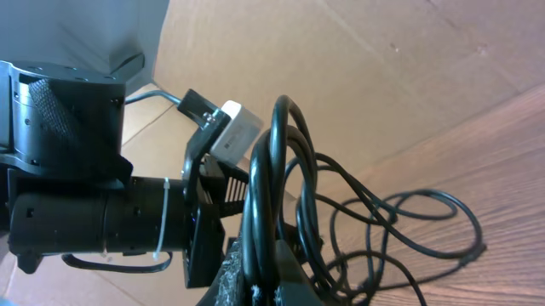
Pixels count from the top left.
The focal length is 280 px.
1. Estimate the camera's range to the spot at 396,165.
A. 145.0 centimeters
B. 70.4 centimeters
B. 70.4 centimeters
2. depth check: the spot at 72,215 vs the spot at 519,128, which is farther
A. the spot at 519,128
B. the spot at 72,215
A. the spot at 519,128
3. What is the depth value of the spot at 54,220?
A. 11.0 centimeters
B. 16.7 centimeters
B. 16.7 centimeters
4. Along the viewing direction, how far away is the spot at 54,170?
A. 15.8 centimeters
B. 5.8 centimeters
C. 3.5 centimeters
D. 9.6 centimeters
A. 15.8 centimeters
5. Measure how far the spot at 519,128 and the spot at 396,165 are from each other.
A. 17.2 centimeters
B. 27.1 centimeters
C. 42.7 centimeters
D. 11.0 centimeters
B. 27.1 centimeters
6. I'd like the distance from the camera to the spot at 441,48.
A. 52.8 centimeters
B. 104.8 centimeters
A. 52.8 centimeters
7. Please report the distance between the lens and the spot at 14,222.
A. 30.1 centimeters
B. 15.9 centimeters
B. 15.9 centimeters
